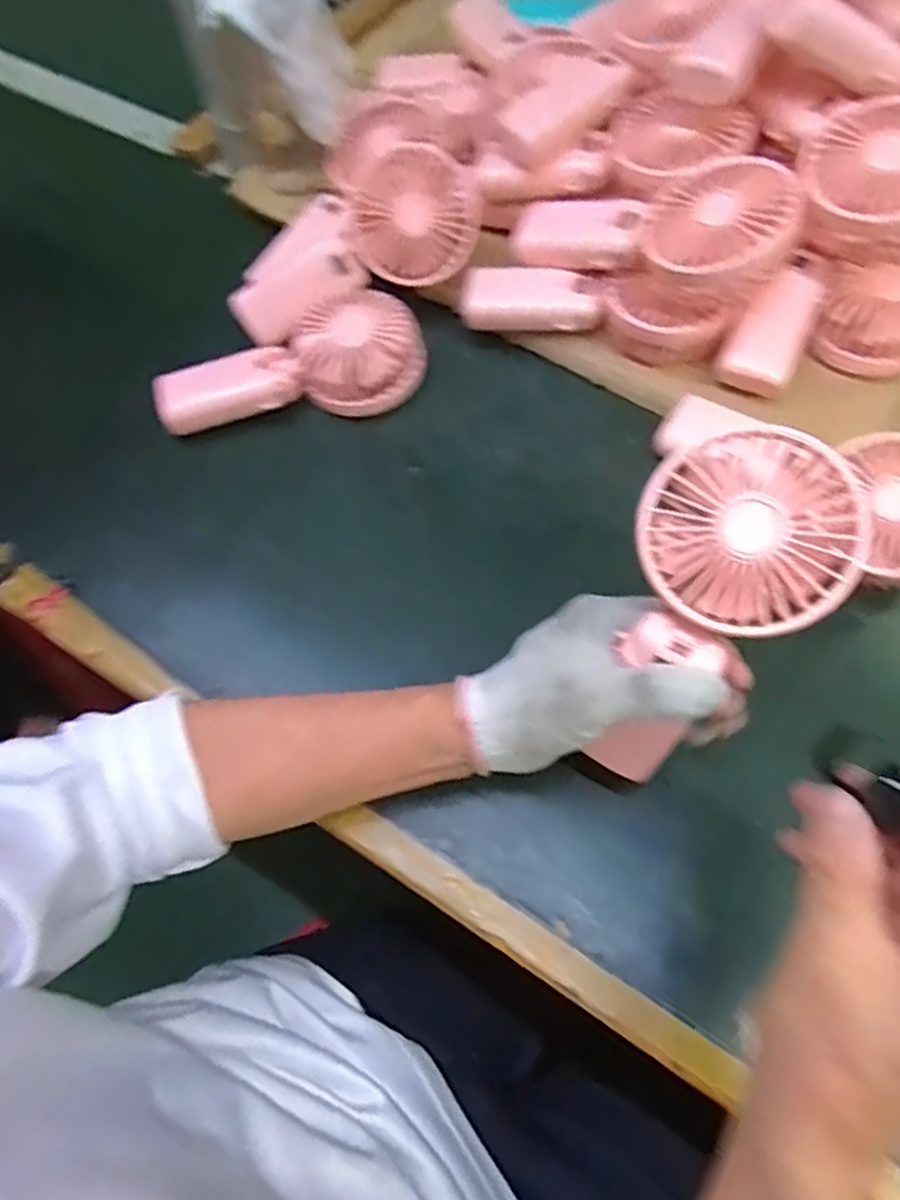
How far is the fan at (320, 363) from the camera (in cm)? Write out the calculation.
Endpoints: (162, 425), (421, 327)
True span ≈ 19.9 cm
Apparent span = √((421 − 162)² + (425 − 327)²) = 277 px
Focal length ≈ 720 px
Depth = focal length × true span / apparent span = 720 × 19.9 / 277 = 51.7 cm
